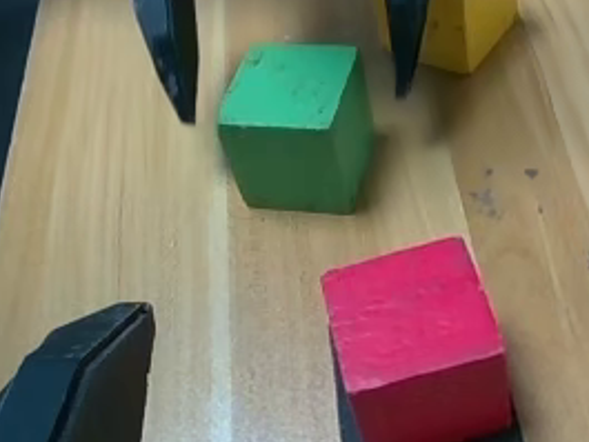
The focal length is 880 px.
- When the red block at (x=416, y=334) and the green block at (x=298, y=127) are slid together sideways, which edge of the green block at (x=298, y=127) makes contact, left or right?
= right
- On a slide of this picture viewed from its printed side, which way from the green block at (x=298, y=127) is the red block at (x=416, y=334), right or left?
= right
